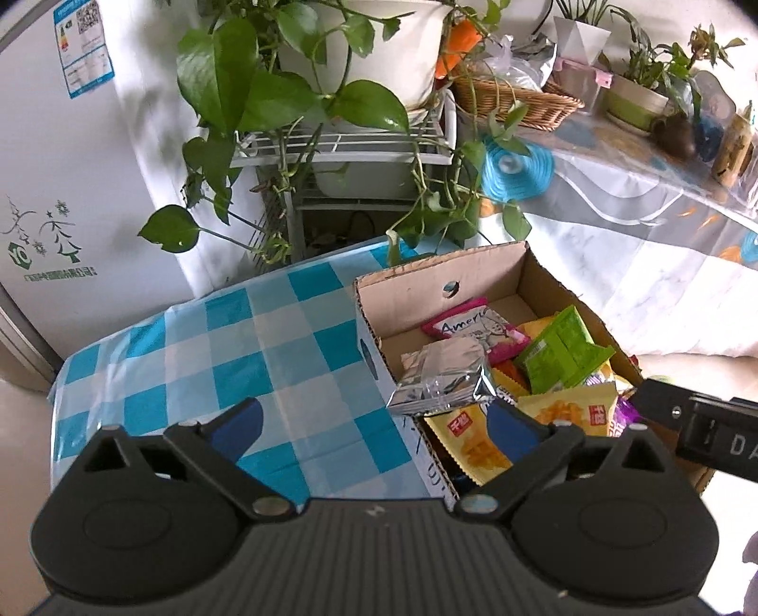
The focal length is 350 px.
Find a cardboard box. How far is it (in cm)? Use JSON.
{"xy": [396, 300], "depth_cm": 30.6}
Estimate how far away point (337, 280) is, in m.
0.419
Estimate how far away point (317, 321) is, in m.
0.372
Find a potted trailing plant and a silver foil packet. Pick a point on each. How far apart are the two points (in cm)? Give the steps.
Potted trailing plant: at (232, 77), depth ≈ 18.0 cm
Silver foil packet: at (446, 377), depth ≈ 21.2 cm
Gap in the image plane ≈ 23.9 cm
Depth gap = 21.2 − 18.0 = 3.2 cm
Distance = √(gap in the image plane² + depth gap²) = √(23.9² + 3.2²) = 24.1 cm
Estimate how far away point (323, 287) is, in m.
0.411
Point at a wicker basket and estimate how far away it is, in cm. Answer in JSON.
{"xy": [551, 105], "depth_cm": 36.1}
